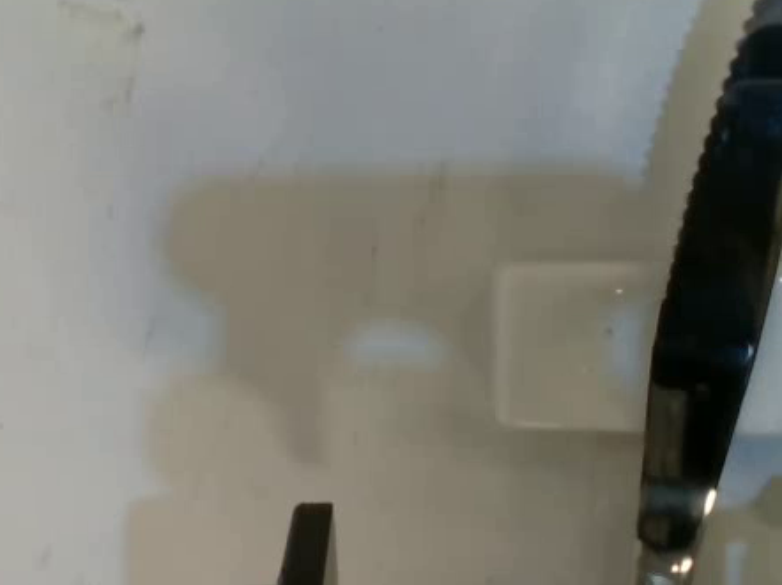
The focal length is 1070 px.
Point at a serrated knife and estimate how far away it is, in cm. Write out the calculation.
Location: (726, 274)
Endpoints: (665, 294), (765, 318)
Span in the image = sqrt((765 - 665)^2 + (318 - 294)^2) = 103 px
Actual span ≈ 1.7 cm
Distance = focal length * actual span / span in the image = 1070 * 1.7 / 103 = 17.7 cm
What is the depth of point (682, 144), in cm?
20.4
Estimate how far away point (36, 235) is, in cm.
23.3
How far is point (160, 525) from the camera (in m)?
0.24
